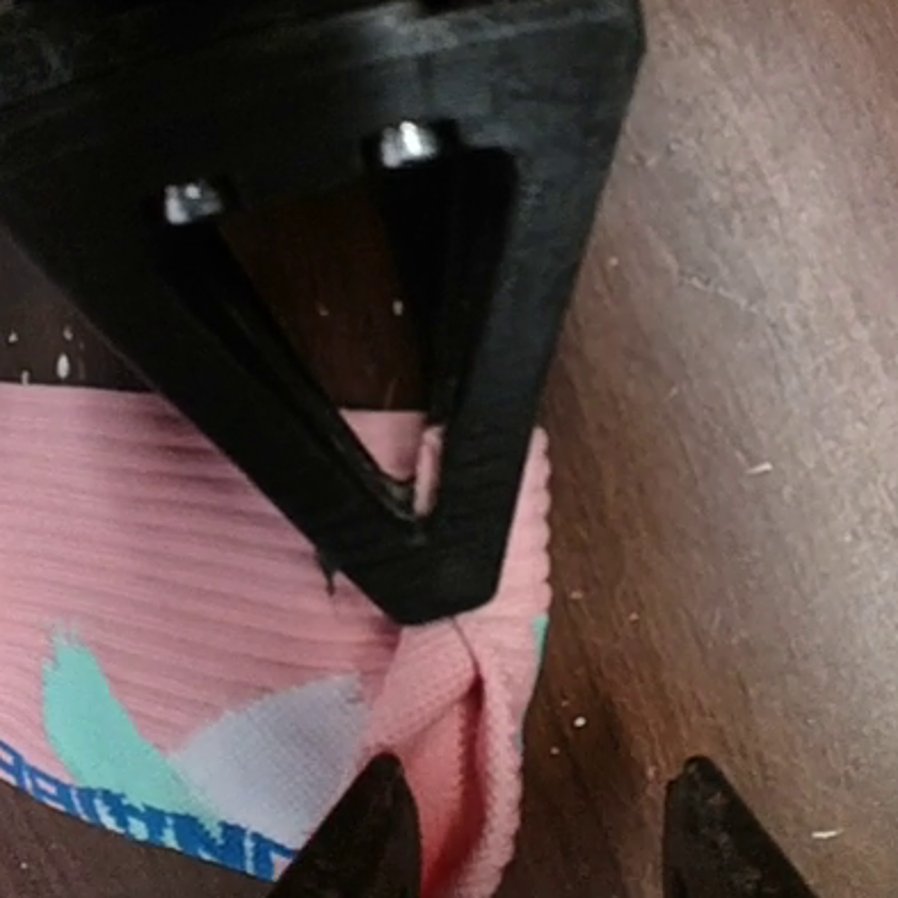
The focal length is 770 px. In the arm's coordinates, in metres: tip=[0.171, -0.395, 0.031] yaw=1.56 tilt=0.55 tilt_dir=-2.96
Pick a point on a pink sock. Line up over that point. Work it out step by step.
Pink sock: at (37, 588)
Where the gripper would land: (555, 739)
Gap right in the image ≈ -0.093 m
Gap up in the image ≈ 0.020 m
Image right, in the arm's axes = (cos(yaw), sin(yaw)) = (cos(1.56), sin(1.56)) = (0.011, 1.000)
Image up, in the arm's axes = (-sin(yaw), cos(yaw)) = (-1.000, 0.011)
Move = gap right × image right + gap up × image up = -0.093 × (0.011, 1.000) + 0.020 × (-1.000, 0.011) = (-0.021, -0.093) m
New position = tip + move = (0.171, -0.395) + (-0.021, -0.093) = (0.150, -0.488) m
Length of the move = √((-0.021)² + (-0.093)²) = 0.095 m
Lined up to begin with (within 0.02 m)? 0.095 ≥ 0.02, so no
